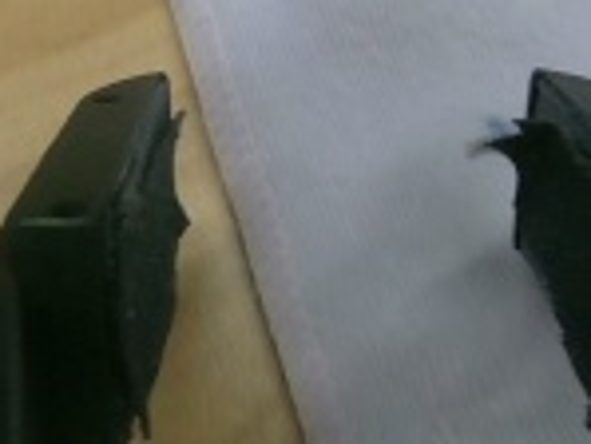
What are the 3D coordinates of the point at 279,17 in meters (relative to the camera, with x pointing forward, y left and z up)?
(0.133, 0.003, 0.032)

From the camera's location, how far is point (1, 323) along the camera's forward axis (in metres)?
0.068

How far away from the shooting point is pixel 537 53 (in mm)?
128

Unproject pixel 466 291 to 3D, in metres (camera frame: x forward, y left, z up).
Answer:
(0.116, -0.023, -0.009)

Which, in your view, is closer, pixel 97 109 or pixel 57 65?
pixel 97 109

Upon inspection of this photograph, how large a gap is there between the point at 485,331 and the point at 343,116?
0.037 meters

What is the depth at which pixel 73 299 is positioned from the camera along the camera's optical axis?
7.5 centimetres

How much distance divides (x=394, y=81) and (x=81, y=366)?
0.071m

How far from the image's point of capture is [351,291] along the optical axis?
11.6 centimetres

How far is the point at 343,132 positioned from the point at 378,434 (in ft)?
0.140

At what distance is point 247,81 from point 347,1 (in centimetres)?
2.1

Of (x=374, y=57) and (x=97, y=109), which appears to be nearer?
(x=97, y=109)

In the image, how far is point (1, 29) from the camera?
131mm

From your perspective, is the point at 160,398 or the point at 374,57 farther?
the point at 374,57

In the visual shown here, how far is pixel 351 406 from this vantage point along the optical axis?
11.0 cm

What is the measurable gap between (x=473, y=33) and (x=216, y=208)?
49 millimetres

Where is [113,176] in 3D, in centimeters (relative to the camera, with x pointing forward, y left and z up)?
(8.1, 1.7, 0.4)

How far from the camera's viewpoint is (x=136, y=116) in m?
0.092

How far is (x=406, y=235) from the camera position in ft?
0.392

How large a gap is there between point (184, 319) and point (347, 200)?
0.028 meters

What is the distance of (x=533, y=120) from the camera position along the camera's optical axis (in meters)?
0.101
